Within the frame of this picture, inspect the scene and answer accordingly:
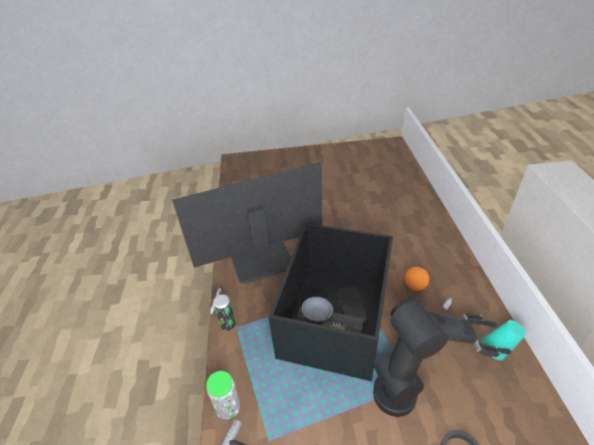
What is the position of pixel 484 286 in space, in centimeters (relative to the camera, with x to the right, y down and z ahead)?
(66.3, 22.5, 143.5)

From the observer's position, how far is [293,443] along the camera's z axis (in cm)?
107.7

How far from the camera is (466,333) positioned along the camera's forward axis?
1.120 m

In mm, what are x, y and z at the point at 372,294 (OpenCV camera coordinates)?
(265, 253, 1426)

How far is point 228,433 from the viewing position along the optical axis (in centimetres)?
107.9

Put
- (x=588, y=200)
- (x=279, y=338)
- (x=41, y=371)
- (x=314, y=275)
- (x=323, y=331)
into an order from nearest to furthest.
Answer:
(x=323, y=331) → (x=279, y=338) → (x=314, y=275) → (x=588, y=200) → (x=41, y=371)

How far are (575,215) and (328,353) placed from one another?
51.47 inches

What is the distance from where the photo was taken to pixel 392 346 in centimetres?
127.5

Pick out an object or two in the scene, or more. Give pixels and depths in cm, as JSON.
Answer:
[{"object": "monitor", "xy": [251, 220], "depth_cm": 138.5}, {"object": "bowl", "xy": [317, 310], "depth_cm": 127.2}, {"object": "jar", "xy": [223, 394], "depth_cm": 104.1}, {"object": "can", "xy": [224, 312], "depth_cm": 127.5}]

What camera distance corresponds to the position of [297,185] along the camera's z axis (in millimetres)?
1395

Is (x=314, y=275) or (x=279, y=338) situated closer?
(x=279, y=338)

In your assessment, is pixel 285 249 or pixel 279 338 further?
pixel 285 249

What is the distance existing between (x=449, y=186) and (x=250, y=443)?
122.9 cm

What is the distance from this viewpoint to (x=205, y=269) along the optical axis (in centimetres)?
257.8

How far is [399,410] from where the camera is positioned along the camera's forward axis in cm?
109.3

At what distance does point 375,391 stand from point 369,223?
2.449ft

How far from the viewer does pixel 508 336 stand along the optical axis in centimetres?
114.6

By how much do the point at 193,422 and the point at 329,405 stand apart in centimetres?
100.6
